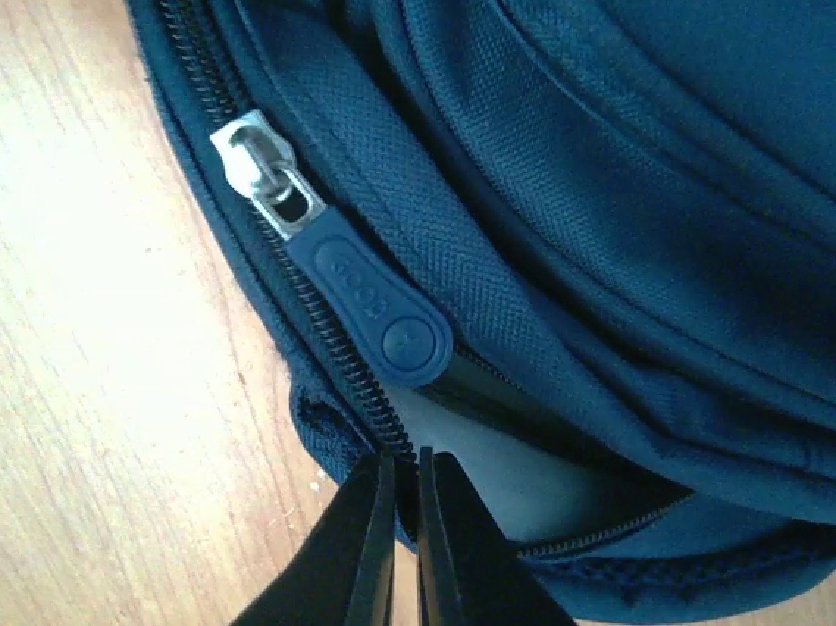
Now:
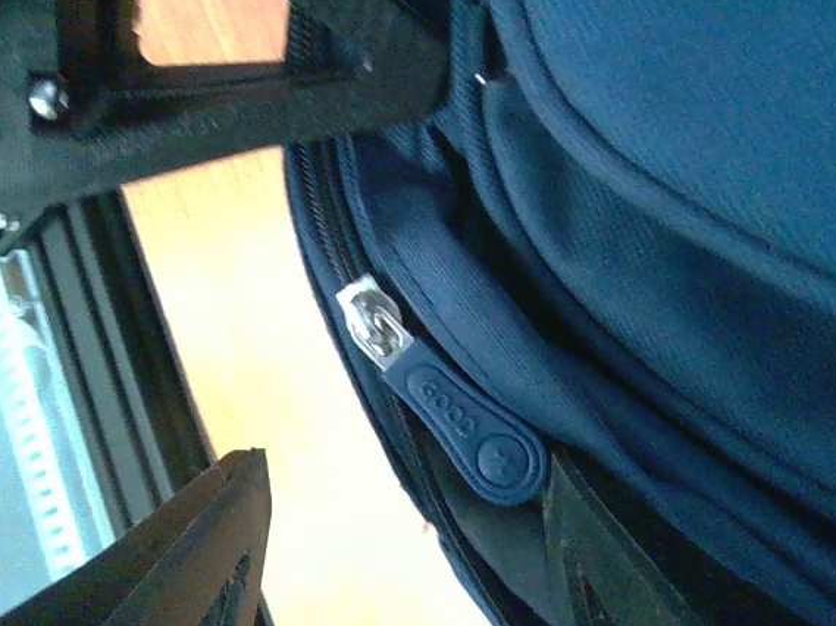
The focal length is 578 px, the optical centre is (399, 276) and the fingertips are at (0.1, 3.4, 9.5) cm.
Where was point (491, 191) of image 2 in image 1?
[393, 30]
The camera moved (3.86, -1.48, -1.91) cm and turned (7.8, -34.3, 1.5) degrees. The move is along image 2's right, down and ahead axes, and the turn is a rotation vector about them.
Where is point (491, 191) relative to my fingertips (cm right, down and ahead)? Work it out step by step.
Match in image 1: (393, 30)
Lens distortion: small
Without the rotation = (393, 30) rotated by (-7.8, 34.3, -1.5) degrees = (767, 79)
Shift in x = 767 - 491 = 276 px
Pixels from centre = 767 - 399 = 368 px
Depth = (focal length * move right - pixels from centre * move ahead) / shift = (578 * 3.86 - 368 * (-1.91)) / 276 = (2231.08 - (-702.88)) / 276 = 2933.96 / 276 = 10.6 cm
Right of the camera = (x - centre x) * depth / focal length = (491 - 399) * 10.6 / 578 = 1.7 cm
Down from the camera = (y - centre y) * depth / focal length = (191 - 276) * 10.6 / 578 = -1.6 cm
Offset = (right, down, depth) - fingertips = (1.7, -1.6, 10.6) - (0.1, 3.4, 9.5) = (1.6, -5.0, 1.1) cm
If I closed now, would that point be between the fingertips? no
